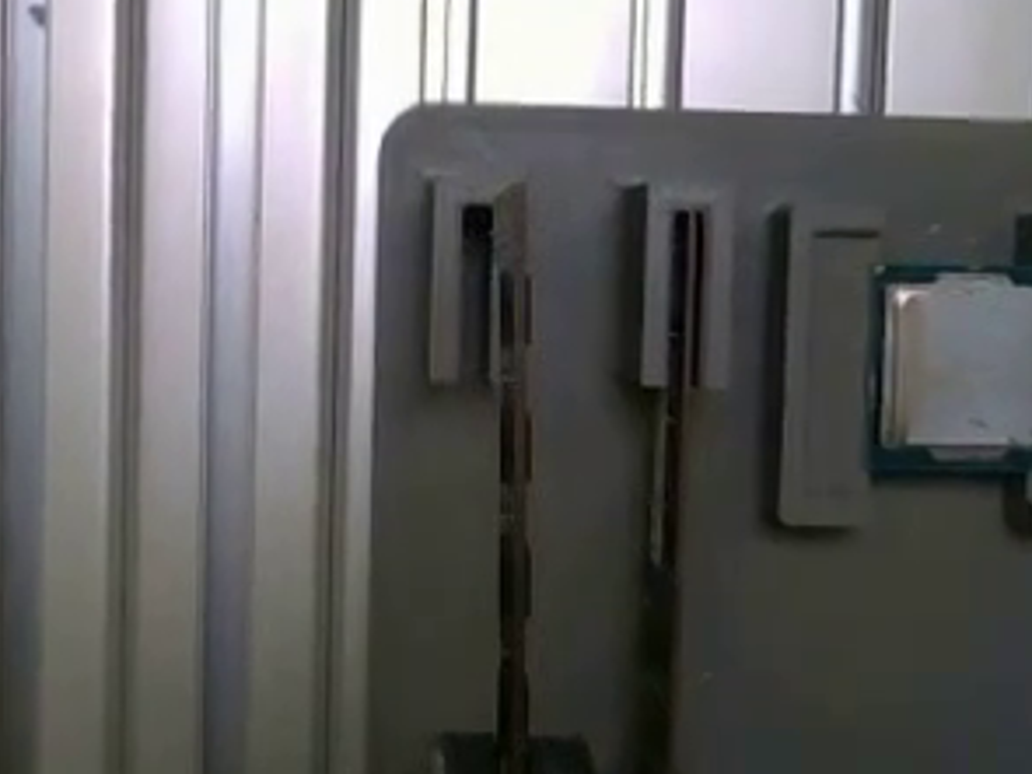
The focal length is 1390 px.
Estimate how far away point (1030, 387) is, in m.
0.245
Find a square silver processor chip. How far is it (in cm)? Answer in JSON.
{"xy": [974, 337], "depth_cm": 24.4}
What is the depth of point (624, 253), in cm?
25.1
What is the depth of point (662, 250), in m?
0.231
